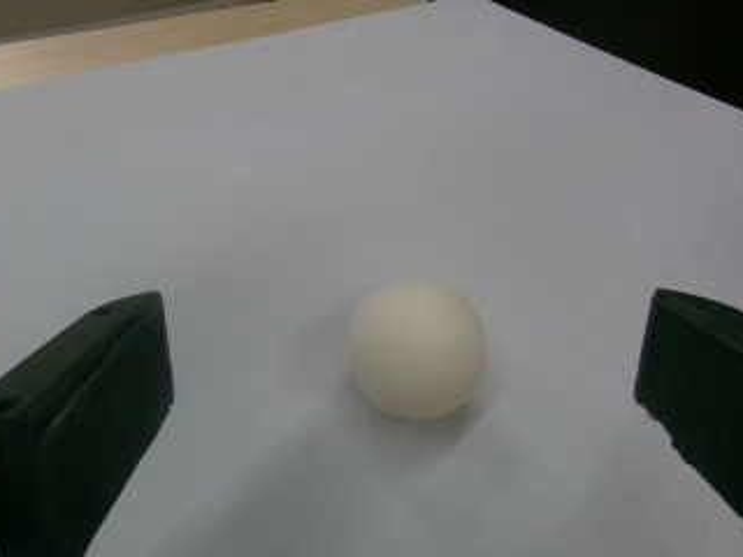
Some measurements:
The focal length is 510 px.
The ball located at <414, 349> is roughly 38 mm across.
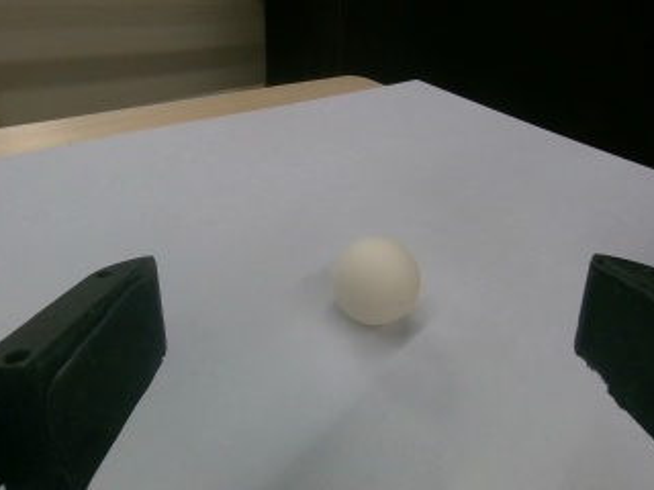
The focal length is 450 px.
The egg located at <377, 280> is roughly 38 mm across.
